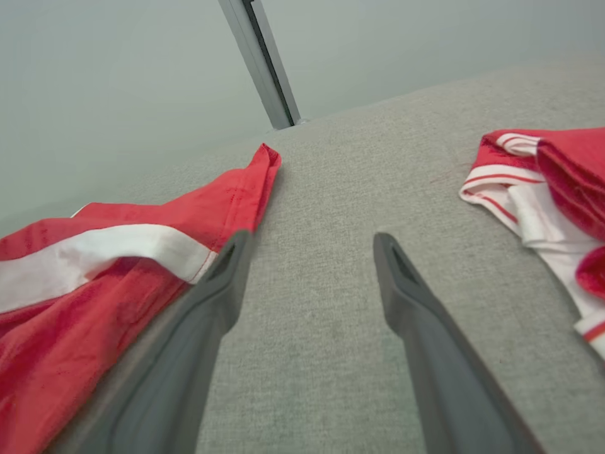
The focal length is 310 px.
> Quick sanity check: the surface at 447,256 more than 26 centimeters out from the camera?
no
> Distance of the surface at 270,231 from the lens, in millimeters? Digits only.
220
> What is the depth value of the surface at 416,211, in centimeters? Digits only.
19.1
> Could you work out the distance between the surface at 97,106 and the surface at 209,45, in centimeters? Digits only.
27.9
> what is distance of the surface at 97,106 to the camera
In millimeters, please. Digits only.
649
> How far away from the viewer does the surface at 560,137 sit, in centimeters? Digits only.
13.8
